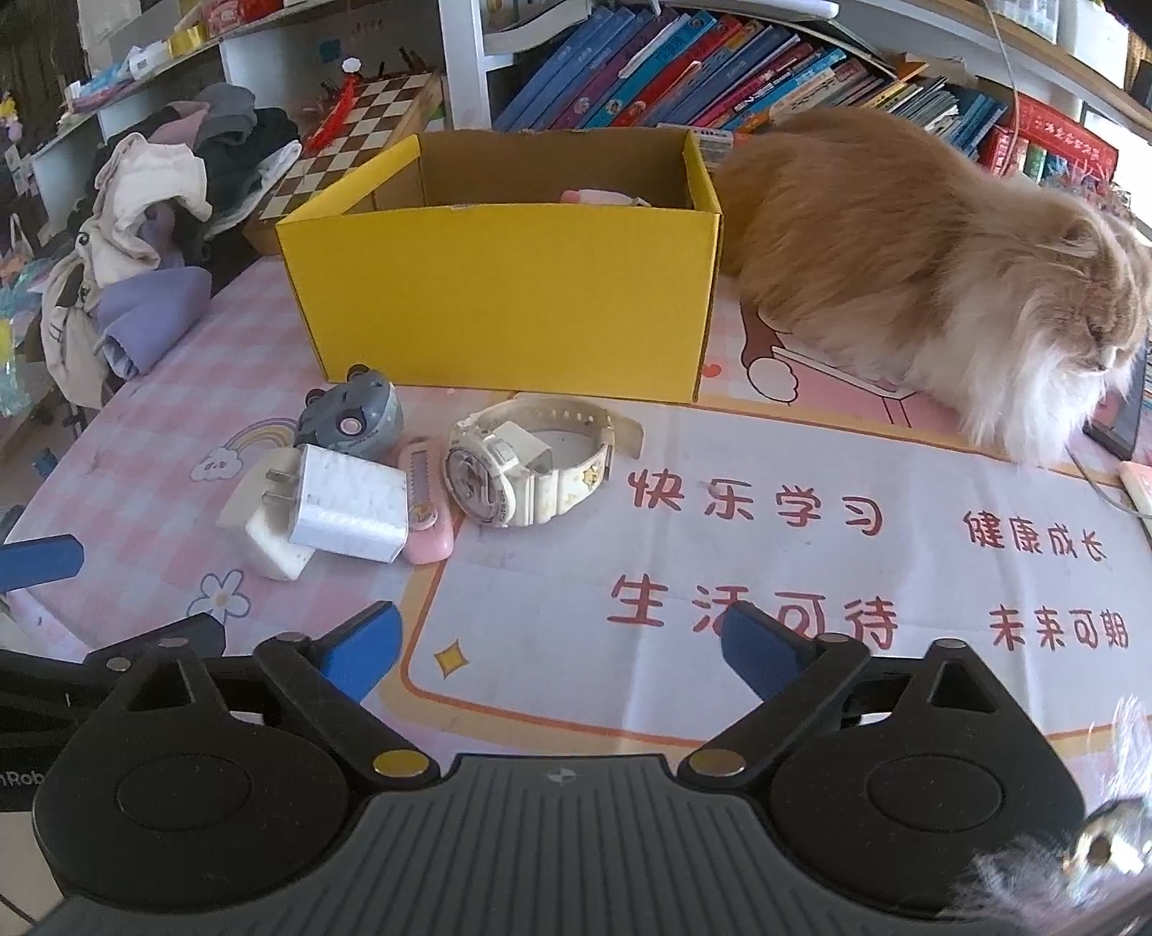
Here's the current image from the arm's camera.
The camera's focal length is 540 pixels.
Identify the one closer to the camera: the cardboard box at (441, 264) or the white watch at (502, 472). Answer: white watch
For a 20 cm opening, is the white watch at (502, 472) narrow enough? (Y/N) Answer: Y
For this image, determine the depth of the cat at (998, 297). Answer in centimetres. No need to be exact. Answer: 23
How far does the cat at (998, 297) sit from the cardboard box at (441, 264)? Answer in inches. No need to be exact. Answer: 13
